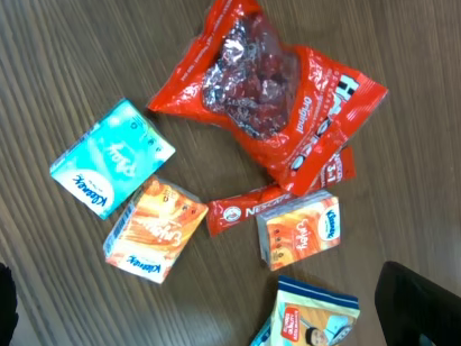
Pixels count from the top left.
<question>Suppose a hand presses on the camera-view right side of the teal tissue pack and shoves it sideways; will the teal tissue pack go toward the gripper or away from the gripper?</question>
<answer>away from the gripper</answer>
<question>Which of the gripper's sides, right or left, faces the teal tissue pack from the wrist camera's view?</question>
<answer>left</answer>
